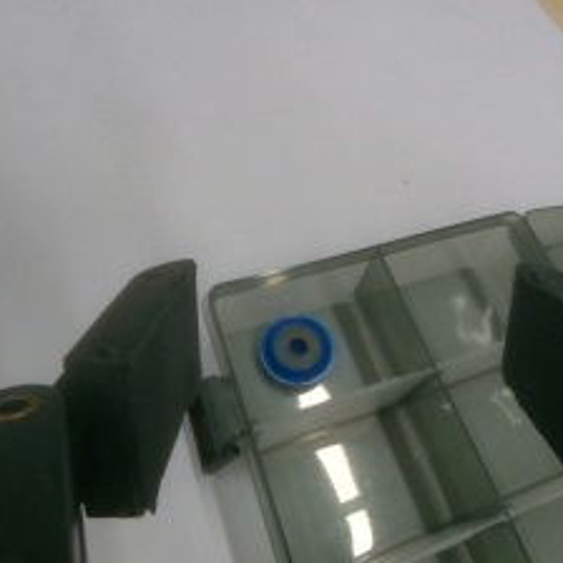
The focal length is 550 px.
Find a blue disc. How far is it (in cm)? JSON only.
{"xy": [295, 343], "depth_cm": 21.6}
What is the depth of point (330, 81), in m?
0.30
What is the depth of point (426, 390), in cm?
19.2
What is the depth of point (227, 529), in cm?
18.4
